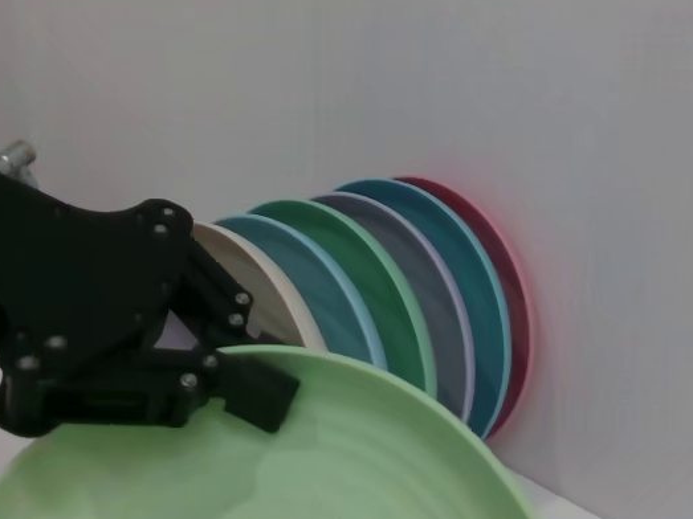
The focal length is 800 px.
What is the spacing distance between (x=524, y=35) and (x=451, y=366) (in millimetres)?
192

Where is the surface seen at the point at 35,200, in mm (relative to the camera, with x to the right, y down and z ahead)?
(-96, -18, 252)

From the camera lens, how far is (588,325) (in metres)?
0.469

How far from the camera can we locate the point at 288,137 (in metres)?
0.624

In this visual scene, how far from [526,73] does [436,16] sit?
0.074m

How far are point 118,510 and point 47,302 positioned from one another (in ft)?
0.316

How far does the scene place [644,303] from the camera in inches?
17.37

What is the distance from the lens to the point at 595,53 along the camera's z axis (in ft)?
1.396

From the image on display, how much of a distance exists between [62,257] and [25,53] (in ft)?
2.407

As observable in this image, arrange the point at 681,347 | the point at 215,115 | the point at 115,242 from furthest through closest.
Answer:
the point at 215,115, the point at 681,347, the point at 115,242

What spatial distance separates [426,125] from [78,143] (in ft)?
1.574

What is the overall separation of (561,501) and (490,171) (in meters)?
0.214

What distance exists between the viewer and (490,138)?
19.18 inches

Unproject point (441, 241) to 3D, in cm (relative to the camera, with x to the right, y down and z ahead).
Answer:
(5.5, -1.0, 46.2)

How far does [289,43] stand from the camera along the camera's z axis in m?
0.598

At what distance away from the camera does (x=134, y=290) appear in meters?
0.259

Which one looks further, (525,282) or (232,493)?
(525,282)

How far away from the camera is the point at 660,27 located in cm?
39.8

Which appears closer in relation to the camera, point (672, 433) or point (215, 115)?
point (672, 433)

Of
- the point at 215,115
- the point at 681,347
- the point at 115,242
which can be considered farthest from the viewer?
the point at 215,115

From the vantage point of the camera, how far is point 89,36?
79.4 centimetres

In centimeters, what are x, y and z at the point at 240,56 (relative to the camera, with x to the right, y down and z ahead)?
(-8.4, -16.3, 64.2)
